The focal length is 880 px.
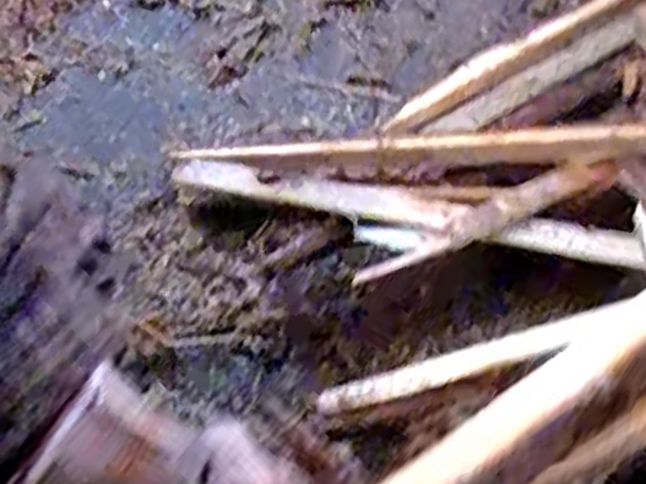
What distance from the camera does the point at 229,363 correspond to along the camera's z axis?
1.683 ft

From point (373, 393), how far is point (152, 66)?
0.981ft

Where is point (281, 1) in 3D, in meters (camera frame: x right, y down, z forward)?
(-0.033, -0.190, 0.688)

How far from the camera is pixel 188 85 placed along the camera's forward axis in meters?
0.632

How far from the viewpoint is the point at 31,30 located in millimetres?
645

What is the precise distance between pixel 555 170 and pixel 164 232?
243 millimetres

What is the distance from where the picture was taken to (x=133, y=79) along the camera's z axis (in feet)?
2.062

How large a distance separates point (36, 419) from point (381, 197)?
24.8cm

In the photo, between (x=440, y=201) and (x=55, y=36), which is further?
(x=55, y=36)

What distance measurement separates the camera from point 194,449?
33.0 centimetres

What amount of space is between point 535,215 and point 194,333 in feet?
0.690

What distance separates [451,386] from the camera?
486 mm

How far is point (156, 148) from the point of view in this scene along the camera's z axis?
0.590 metres

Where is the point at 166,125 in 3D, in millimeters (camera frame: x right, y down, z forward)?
(-107, -80, 604)

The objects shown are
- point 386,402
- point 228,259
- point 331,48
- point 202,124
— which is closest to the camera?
point 386,402

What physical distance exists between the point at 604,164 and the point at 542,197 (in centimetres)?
4.2

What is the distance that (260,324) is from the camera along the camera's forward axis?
1.723 feet

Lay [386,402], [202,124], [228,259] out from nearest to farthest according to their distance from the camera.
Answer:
[386,402]
[228,259]
[202,124]

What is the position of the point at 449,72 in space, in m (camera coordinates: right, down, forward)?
(0.092, -0.122, 0.631)

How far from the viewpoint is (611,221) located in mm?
509

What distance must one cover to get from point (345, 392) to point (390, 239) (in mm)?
94

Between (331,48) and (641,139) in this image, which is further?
(331,48)

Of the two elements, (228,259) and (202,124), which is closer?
(228,259)
